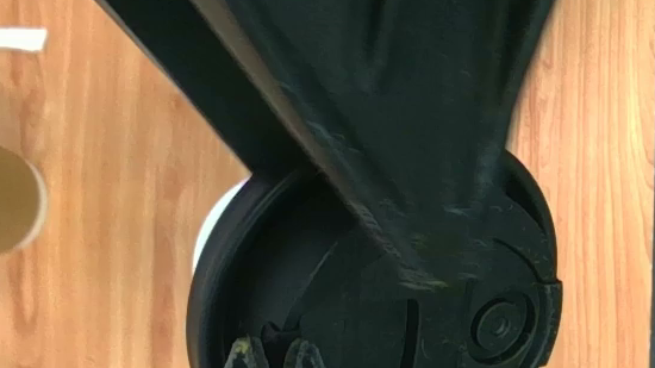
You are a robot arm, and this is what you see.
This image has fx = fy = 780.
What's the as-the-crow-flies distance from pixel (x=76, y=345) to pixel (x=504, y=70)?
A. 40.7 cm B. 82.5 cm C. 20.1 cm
A

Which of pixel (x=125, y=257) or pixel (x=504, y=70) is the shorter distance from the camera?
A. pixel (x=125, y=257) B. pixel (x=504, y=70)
B

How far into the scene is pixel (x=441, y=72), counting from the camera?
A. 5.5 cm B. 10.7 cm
B

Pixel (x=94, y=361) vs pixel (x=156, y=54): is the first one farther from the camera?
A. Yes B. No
A

